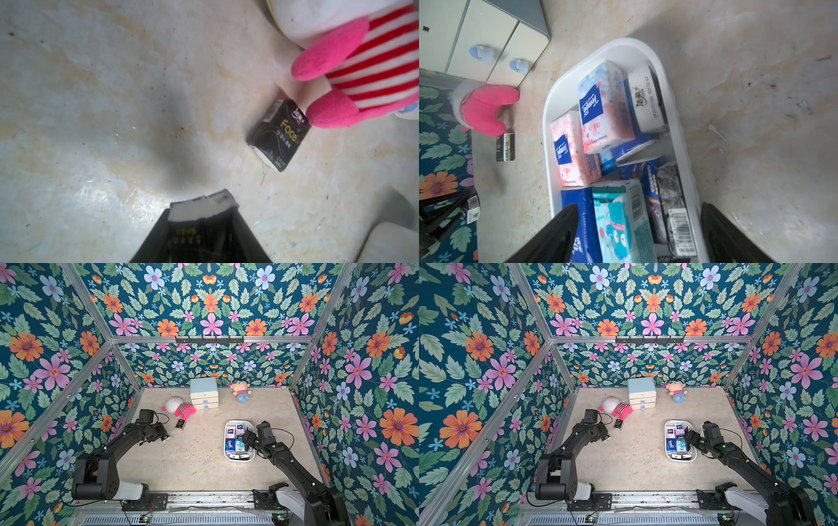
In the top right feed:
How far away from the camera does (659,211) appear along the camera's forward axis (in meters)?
0.121

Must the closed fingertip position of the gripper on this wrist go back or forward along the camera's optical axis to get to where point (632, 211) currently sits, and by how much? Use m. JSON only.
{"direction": "forward", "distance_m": 0.024}

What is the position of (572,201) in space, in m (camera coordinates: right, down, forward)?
(-0.066, 0.072, 0.158)

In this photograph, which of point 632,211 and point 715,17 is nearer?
point 632,211

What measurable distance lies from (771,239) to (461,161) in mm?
897

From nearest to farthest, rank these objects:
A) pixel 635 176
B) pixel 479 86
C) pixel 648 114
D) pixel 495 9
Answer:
pixel 648 114 < pixel 635 176 < pixel 495 9 < pixel 479 86

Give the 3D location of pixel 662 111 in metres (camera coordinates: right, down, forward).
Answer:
(0.021, -0.012, 0.107)

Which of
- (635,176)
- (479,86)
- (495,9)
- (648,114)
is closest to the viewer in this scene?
(648,114)

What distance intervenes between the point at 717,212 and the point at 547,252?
0.089 m

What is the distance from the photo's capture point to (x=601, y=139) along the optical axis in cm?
13.4

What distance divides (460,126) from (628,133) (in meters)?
0.819

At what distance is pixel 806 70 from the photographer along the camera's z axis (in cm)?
11.4

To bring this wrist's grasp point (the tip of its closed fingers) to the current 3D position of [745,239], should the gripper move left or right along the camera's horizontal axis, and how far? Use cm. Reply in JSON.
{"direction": "right", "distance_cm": 5.0}

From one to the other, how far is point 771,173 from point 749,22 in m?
0.126

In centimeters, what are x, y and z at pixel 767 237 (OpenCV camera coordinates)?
(11.3, 8.5, 12.3)

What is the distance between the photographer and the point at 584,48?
0.243 meters

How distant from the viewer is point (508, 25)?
0.798 ft

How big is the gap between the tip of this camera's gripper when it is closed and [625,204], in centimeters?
2.5

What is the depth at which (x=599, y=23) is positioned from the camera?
0.227m

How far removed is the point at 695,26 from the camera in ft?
0.512

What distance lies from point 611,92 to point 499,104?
343mm

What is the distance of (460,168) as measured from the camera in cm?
56.2

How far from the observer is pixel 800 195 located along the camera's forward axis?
0.114 metres

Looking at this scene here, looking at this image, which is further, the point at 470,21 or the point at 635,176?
the point at 470,21

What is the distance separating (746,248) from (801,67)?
13.7 cm

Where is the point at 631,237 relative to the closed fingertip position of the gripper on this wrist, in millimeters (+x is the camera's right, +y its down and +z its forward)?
(-2, 28, 19)

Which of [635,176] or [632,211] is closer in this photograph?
[632,211]
